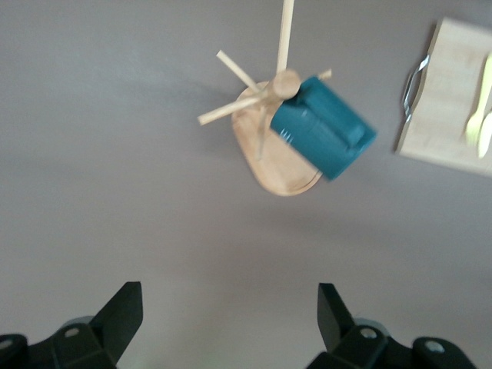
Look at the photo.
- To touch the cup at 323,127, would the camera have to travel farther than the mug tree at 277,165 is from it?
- No
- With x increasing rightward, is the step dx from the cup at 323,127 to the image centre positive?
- No
